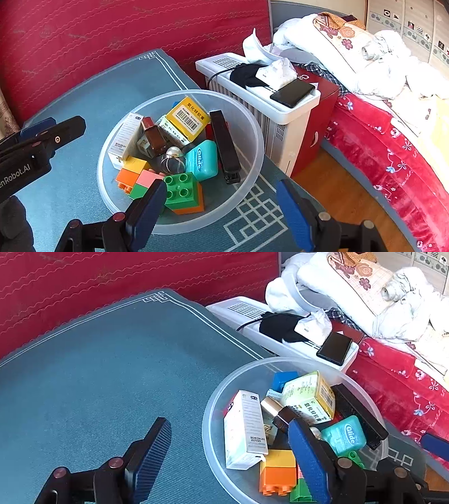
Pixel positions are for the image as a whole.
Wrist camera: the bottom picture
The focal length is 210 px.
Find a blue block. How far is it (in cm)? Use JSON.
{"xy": [284, 379], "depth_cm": 27.0}
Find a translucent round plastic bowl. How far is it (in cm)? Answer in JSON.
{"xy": [213, 411], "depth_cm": 23.0}
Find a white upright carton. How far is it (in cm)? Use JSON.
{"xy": [244, 428], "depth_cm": 19.2}
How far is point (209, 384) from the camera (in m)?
0.309
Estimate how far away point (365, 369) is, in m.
0.959
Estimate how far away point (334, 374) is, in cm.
28.0
